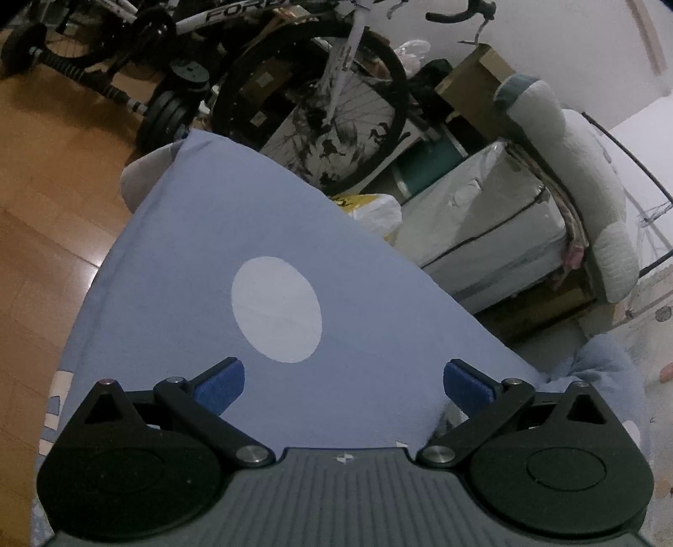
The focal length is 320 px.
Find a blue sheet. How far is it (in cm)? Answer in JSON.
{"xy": [189, 236], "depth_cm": 22.4}
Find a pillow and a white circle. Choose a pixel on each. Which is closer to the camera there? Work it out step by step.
Pillow: pixel (589, 198), depth ≈ 70.6 cm
White circle: pixel (276, 309), depth ≈ 25.2 cm
Depths: 25.2 < 70.6
Closer: white circle
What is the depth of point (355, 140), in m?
0.985
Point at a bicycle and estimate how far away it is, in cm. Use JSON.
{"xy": [320, 97], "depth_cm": 83.1}
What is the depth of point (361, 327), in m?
0.321
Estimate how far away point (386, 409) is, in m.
0.287
